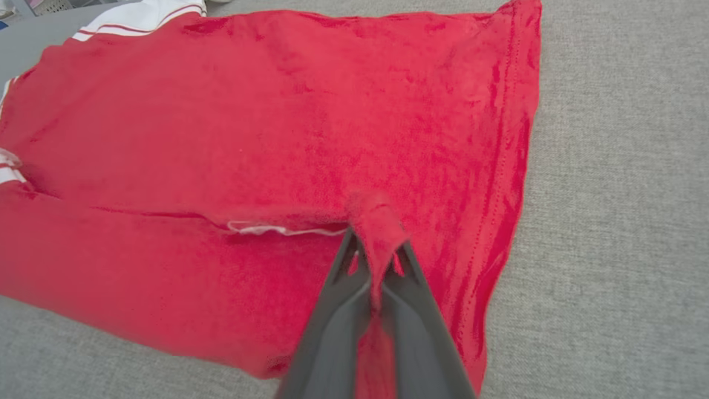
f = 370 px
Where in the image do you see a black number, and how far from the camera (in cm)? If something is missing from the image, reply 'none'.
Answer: none
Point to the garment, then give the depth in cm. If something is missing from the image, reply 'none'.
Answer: [272, 121], 23 centimeters
